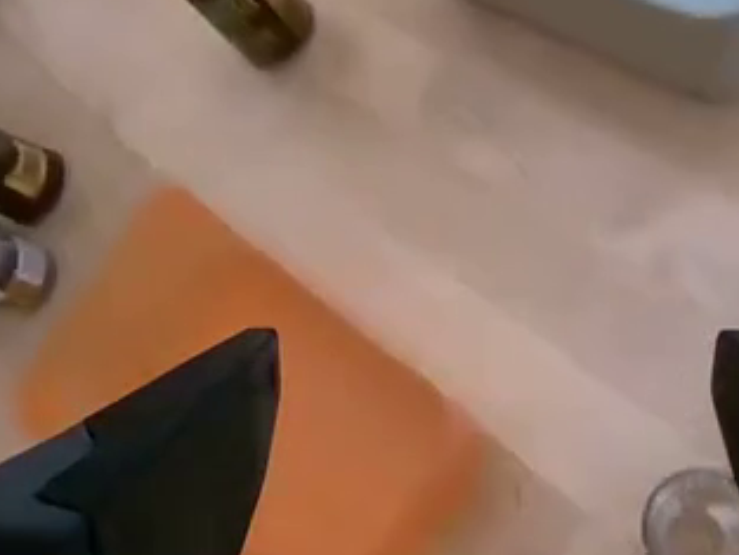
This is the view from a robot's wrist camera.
Please determine whether pixel (485,539) is closer to the camera than the small jar @ (700,530).
a. Yes
b. No
b
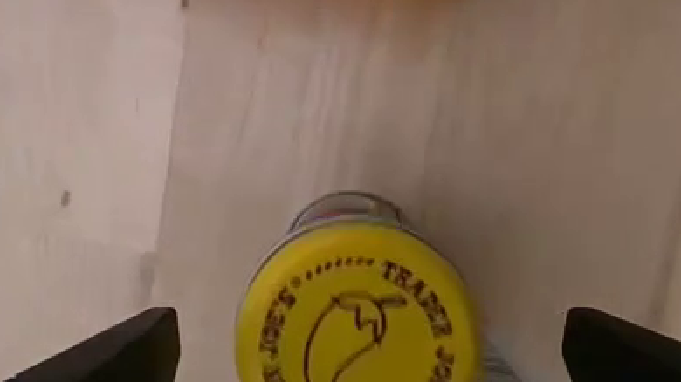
Please determine whether the yellow-lid jar @ (355,358) is closer to the camera than pixel (77,234).
a. Yes
b. No
a
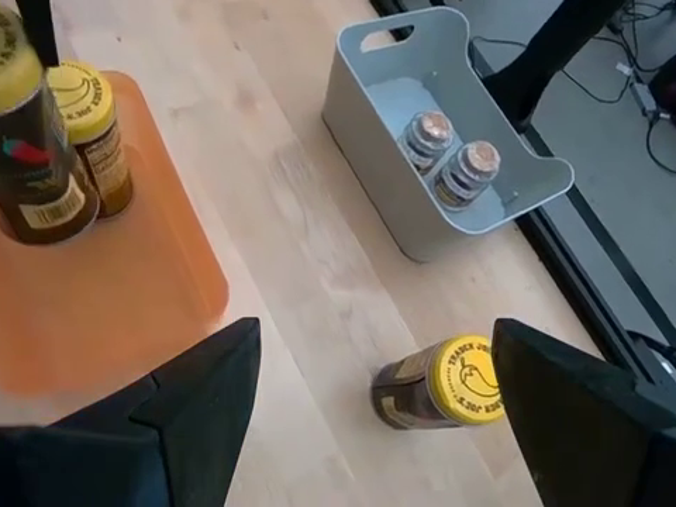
Please determine whether pixel (564,90) is closer to the camera than pixel (351,340).
a. No
b. Yes
a
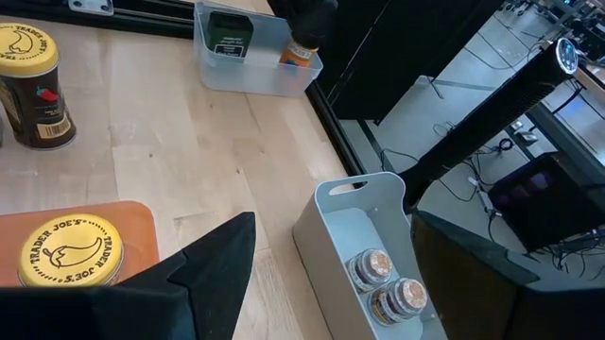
Please determine whether pixel (333,124) is closer to the camera than the yellow-lidded jar @ (65,250).
a. No
b. Yes
a
